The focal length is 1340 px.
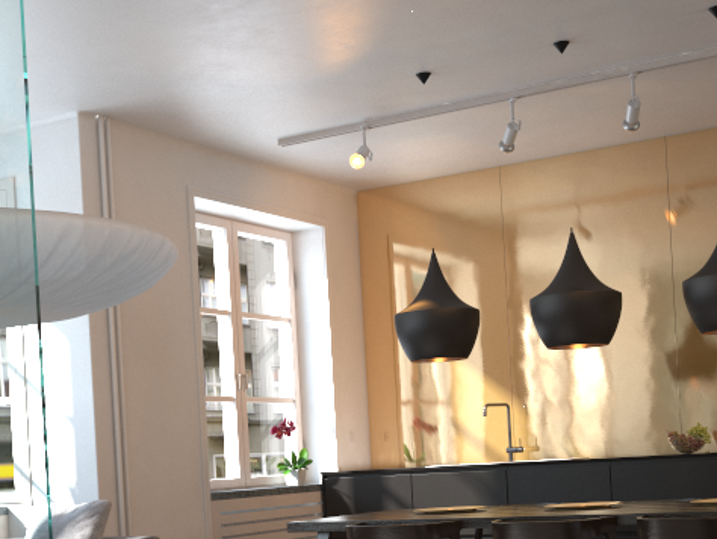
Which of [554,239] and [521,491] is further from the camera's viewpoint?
[554,239]

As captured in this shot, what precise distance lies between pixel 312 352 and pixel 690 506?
3639 millimetres

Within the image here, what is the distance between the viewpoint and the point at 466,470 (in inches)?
314

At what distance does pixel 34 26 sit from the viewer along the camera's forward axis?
5.60m

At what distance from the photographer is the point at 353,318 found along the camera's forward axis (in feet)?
29.9

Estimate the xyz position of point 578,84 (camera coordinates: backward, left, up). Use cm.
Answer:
(-690, -109, 90)

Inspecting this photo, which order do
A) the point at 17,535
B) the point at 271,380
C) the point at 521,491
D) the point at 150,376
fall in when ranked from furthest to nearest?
the point at 271,380, the point at 521,491, the point at 150,376, the point at 17,535

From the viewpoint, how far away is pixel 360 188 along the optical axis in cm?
925

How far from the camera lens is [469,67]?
6611 millimetres

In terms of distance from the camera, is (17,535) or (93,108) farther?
(93,108)

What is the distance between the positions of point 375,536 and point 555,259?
3.43 meters

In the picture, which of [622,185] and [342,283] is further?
[342,283]

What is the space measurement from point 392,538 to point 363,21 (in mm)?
2174

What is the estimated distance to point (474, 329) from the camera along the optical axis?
6392 millimetres

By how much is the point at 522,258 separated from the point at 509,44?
2.60 m

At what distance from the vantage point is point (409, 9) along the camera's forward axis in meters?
5.74

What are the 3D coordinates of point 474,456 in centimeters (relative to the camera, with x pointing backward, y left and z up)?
(-871, -76, -122)

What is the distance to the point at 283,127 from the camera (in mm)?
7501

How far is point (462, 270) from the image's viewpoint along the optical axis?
890cm

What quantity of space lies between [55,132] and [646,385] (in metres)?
3.80

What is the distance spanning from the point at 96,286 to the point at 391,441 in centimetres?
537

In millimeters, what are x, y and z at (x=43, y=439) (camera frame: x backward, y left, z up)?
(-2256, 541, -289)

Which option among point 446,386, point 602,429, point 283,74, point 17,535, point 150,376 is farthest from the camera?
point 446,386
